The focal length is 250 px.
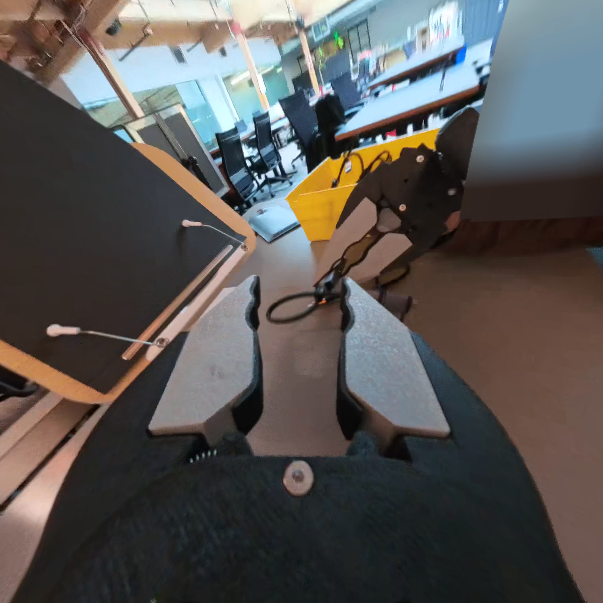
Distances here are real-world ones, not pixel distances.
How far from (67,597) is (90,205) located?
0.38 meters

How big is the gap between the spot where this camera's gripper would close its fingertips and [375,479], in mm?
115

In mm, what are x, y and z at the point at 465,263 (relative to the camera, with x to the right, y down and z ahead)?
(215, -50, 332)

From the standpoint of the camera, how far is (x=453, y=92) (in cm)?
128.1

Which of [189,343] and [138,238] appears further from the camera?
[138,238]

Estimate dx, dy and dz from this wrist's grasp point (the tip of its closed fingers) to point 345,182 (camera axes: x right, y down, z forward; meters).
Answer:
(0.103, -0.259, 0.431)

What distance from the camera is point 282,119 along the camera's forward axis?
4.41m

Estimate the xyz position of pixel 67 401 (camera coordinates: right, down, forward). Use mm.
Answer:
(-387, 165, 418)

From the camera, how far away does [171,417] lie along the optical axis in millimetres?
65

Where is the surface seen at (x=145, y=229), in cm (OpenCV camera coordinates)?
(-20.5, -9.5, 33.2)

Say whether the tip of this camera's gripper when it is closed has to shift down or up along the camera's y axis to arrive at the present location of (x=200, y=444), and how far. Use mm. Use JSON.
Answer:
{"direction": "down", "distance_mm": 50}

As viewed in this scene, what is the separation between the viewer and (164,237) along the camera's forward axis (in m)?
0.34

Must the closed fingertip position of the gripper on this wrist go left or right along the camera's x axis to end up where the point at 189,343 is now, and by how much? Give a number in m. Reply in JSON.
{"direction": "left", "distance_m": 0.039}

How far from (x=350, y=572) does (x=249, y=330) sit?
68 millimetres

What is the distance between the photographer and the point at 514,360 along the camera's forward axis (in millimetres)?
222

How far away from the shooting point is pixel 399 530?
0.142 ft

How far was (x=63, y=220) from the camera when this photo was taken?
0.923 feet

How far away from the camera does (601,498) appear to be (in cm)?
14.9

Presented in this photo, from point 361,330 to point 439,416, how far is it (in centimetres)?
3.7

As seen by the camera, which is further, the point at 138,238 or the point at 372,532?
the point at 138,238

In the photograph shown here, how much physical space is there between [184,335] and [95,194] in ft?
1.12

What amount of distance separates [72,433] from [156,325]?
23.8 cm

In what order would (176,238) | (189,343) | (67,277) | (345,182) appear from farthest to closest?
(345,182)
(176,238)
(67,277)
(189,343)

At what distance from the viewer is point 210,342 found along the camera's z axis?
0.09m

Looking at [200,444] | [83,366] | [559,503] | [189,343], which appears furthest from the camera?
[83,366]

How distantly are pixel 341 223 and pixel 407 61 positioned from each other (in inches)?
141.19

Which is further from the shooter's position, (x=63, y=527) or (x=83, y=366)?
(x=83, y=366)
